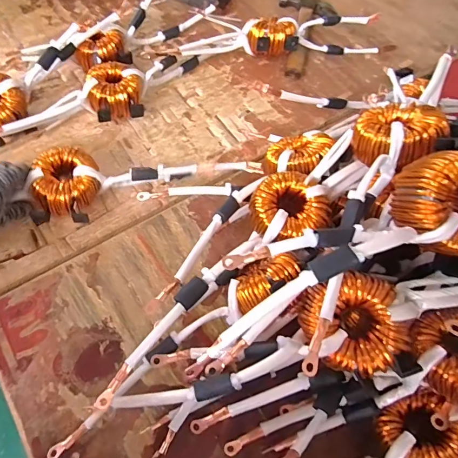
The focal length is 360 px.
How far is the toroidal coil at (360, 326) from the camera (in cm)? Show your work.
Edges: (298, 324), (407, 324)
True size ≈ 9.1 cm
Apparent size = 407 - 298 = 109 px
Depth = focal length × true size / apparent size = 360 × 9.1 / 109 = 30.1 cm
